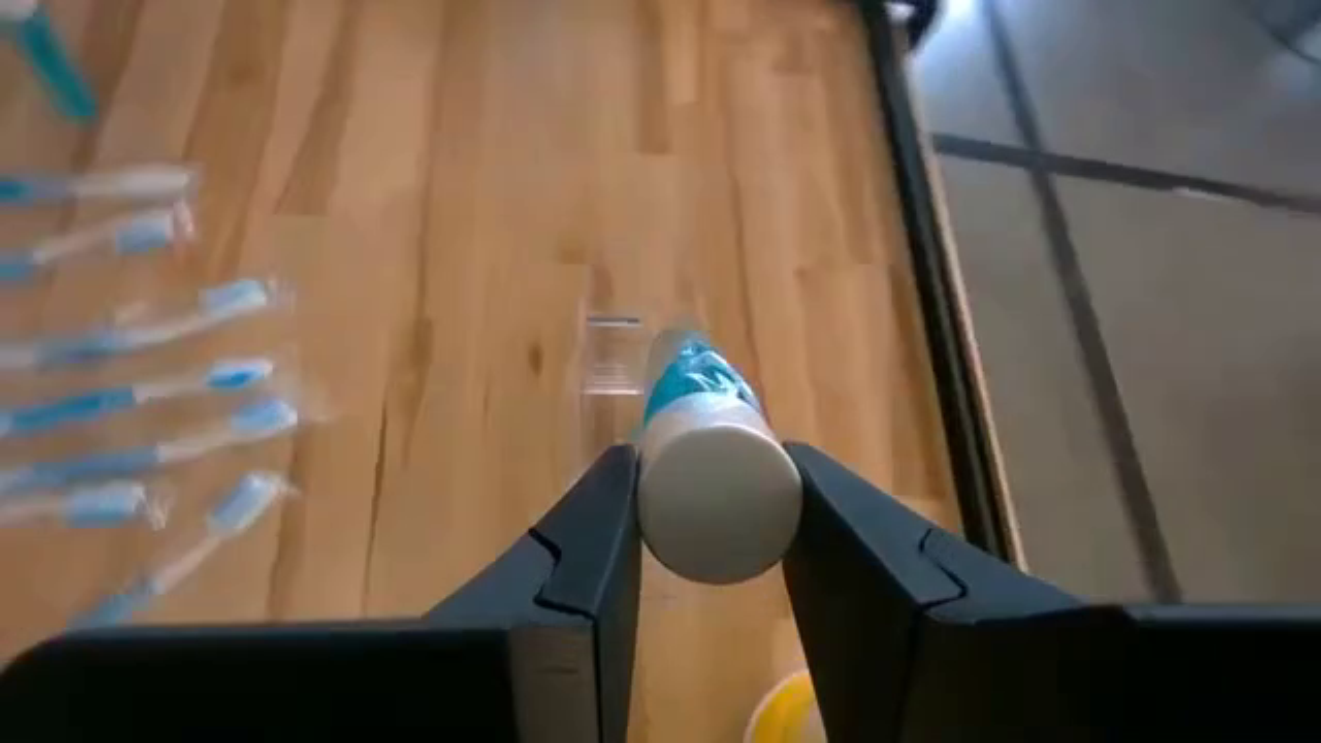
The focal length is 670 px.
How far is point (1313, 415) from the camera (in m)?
1.74
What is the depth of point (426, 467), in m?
0.37
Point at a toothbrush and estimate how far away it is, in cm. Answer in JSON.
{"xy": [232, 374], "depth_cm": 35.8}
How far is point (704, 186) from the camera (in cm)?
48.2
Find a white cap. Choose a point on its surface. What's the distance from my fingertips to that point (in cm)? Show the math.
Where the fingertips would meet: at (721, 479), depth ≈ 10.9 cm
White cap: at (723, 483), depth ≈ 9.0 cm
Forward = object depth - fingertip depth = 9.0 - 10.9 = -1.9 cm
Right of the fingertips ≈ -0.2 cm
Down from the fingertips ≈ -0.3 cm
Distance = √(forward² + right² + down²) = √((-1.9)² + (-0.2)² + (-0.3)²) = 1.9 cm
